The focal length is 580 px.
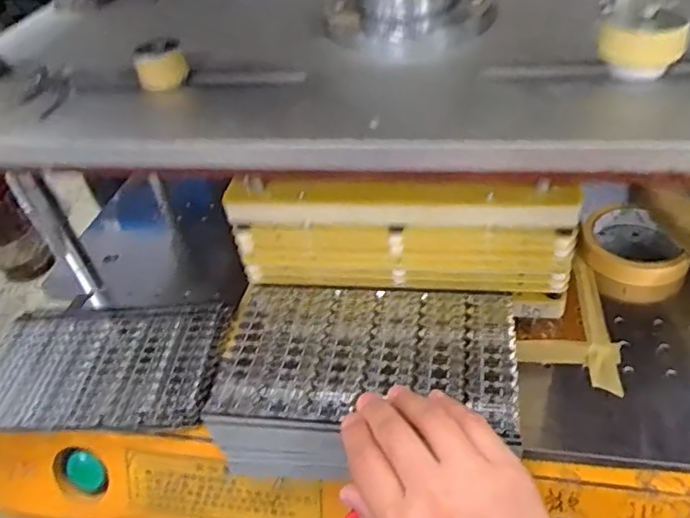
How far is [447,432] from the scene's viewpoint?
11.73 inches

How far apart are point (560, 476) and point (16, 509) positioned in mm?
438

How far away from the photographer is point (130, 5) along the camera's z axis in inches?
24.08

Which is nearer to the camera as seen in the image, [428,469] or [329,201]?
[428,469]

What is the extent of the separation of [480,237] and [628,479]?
0.186m

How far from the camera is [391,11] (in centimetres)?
44.6

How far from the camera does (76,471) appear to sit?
0.477 metres

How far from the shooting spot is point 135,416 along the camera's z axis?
1.454 feet

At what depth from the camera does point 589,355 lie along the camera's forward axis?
0.444 metres

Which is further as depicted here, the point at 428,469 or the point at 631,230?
the point at 631,230

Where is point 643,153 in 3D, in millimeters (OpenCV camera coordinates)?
(159, -56, 301)

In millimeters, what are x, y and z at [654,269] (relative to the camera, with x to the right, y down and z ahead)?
(272, 9, 495)

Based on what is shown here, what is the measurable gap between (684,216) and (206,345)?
41.5 cm

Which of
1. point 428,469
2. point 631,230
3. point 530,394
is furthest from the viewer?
point 631,230

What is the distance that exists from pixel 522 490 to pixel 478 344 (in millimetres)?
114

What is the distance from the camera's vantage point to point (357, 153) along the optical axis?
337mm

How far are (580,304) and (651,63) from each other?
209 mm

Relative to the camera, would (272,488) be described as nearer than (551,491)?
No

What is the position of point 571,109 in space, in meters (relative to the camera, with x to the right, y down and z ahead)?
(0.138, -0.091, 0.346)

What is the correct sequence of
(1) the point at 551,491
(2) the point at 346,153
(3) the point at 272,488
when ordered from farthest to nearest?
1. (3) the point at 272,488
2. (1) the point at 551,491
3. (2) the point at 346,153

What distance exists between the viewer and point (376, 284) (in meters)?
0.444

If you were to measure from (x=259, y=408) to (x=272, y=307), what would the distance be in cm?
8.4

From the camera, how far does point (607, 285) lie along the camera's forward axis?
50.4 centimetres
